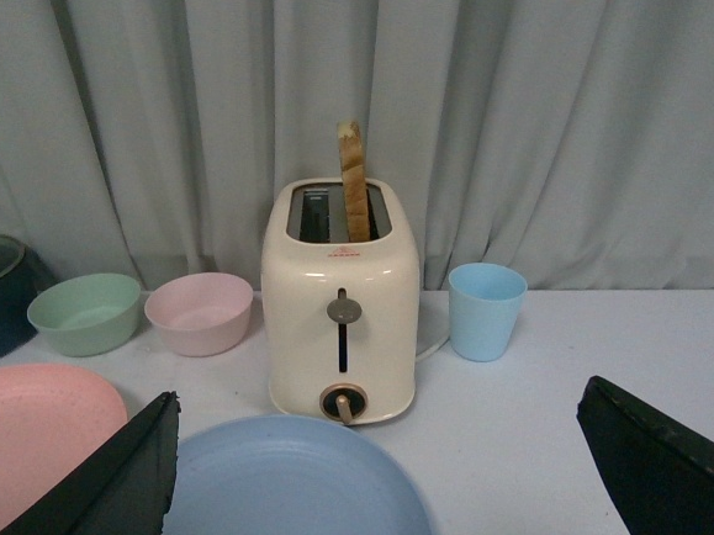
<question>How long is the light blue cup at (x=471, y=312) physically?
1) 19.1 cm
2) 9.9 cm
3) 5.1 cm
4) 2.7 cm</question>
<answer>2</answer>
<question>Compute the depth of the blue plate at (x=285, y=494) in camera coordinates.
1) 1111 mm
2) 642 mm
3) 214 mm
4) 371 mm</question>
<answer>4</answer>
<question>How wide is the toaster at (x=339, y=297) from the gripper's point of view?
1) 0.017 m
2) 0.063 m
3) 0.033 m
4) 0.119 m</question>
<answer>4</answer>
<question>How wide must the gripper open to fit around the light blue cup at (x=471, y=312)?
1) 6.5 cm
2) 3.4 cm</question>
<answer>1</answer>
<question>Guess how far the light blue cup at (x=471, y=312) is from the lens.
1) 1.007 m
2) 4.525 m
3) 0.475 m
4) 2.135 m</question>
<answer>3</answer>
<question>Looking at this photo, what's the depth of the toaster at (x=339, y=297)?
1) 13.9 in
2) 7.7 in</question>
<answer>1</answer>
